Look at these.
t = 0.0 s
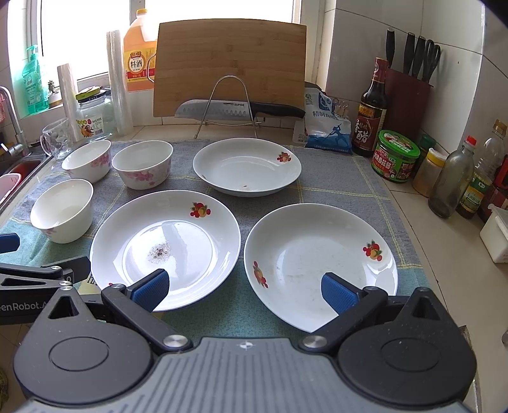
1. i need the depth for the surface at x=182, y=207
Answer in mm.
313
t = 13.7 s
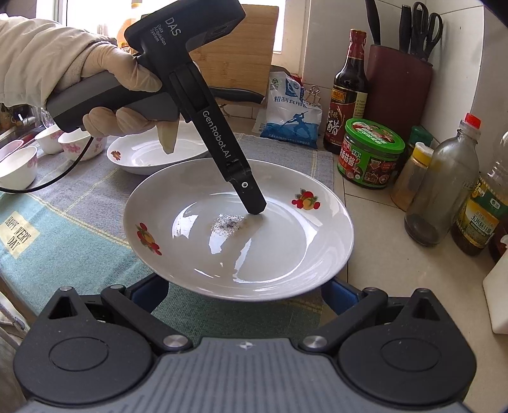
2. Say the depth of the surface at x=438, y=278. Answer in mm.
203
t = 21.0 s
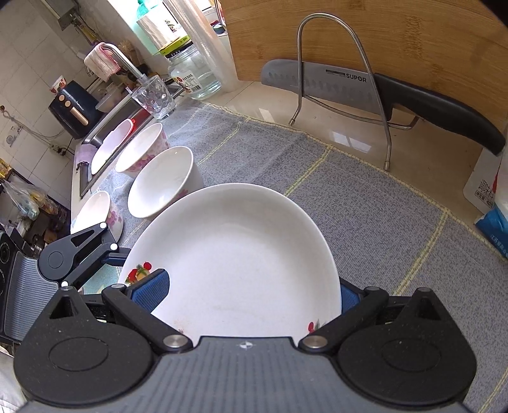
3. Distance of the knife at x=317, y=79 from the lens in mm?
214
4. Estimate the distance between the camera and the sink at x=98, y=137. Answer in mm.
923
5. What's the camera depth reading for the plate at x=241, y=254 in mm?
166
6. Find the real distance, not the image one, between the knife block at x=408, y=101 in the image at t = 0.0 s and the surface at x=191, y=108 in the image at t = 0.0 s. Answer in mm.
507
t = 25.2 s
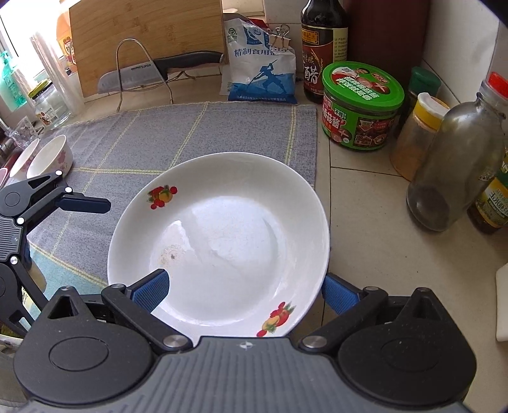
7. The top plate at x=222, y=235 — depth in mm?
191
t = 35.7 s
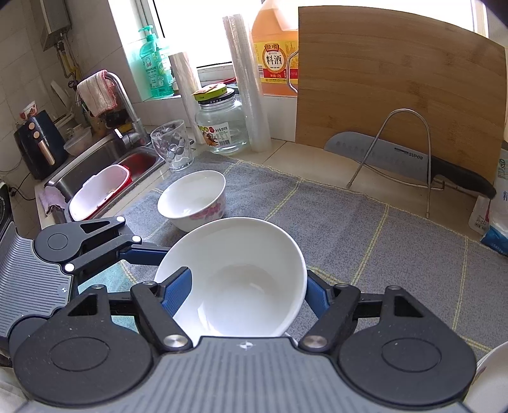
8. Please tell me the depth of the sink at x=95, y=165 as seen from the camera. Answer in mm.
870
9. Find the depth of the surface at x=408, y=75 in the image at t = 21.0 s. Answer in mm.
140
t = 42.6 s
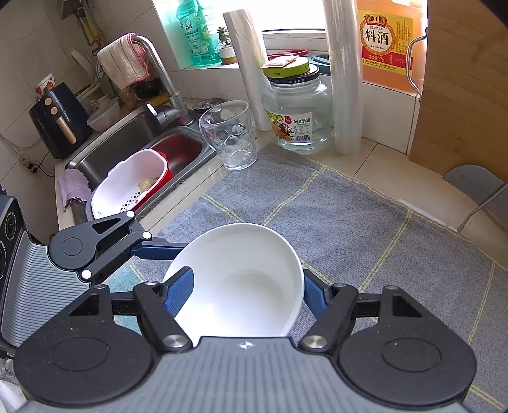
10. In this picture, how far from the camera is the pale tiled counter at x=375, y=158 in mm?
330
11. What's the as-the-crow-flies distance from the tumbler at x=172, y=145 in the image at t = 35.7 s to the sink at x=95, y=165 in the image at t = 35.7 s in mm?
668
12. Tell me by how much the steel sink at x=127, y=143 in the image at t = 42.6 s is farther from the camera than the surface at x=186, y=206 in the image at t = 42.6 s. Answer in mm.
437
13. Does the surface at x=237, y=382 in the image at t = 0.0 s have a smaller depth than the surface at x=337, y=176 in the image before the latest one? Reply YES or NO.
YES
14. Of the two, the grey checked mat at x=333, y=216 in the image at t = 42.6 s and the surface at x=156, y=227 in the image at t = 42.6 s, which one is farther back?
surface at x=156, y=227 in the image at t = 42.6 s
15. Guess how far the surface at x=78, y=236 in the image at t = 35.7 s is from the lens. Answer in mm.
147
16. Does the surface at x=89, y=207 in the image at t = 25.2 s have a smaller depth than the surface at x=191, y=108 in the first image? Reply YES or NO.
YES
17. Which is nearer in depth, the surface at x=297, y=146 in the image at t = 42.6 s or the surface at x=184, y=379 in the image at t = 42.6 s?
surface at x=184, y=379 in the image at t = 42.6 s
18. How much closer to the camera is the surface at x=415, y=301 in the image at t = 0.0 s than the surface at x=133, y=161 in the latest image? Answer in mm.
457
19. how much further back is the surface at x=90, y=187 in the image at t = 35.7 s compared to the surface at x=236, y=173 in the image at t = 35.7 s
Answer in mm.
151
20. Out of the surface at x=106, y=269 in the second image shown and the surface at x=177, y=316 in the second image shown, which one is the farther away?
surface at x=106, y=269 in the second image shown
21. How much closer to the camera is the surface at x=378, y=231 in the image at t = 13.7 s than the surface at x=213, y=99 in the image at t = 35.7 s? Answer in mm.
168
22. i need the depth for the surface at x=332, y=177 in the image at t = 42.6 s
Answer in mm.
320
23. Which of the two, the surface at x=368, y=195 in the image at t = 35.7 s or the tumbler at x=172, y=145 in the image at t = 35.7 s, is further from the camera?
tumbler at x=172, y=145 in the image at t = 35.7 s
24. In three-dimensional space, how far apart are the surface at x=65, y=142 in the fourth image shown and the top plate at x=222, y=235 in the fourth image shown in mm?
349
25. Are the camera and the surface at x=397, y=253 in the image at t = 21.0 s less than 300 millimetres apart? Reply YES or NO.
YES
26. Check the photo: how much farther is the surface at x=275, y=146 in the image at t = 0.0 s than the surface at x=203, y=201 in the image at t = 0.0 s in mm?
126
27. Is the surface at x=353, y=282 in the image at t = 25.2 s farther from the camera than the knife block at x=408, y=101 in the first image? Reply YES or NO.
NO
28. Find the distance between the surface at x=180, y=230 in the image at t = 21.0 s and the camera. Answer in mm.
175
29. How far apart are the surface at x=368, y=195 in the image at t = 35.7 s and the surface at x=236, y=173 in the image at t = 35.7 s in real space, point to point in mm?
242
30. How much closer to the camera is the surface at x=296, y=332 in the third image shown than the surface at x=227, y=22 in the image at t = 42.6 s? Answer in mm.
165
